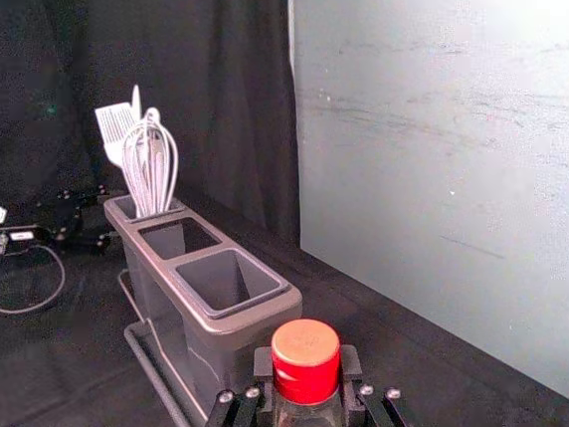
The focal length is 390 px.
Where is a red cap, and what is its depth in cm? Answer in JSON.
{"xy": [306, 350], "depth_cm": 14.2}
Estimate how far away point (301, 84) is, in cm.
93.1
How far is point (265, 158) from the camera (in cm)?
100.7
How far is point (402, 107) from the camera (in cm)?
73.2
